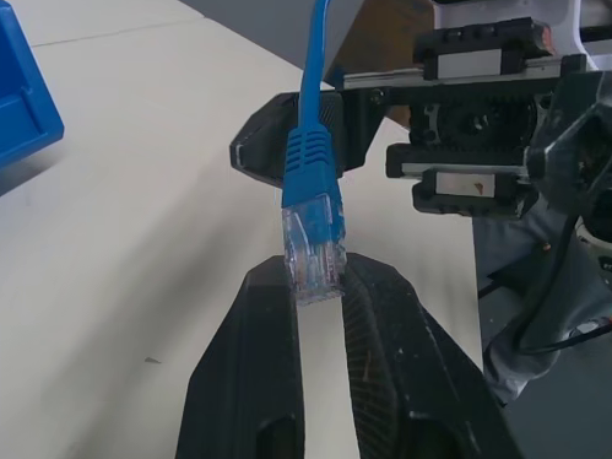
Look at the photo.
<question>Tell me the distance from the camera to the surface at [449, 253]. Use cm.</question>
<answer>40.8cm.</answer>
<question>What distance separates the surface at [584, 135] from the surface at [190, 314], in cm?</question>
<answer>17.3cm.</answer>
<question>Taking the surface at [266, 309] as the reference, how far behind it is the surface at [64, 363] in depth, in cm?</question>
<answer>10.1cm.</answer>
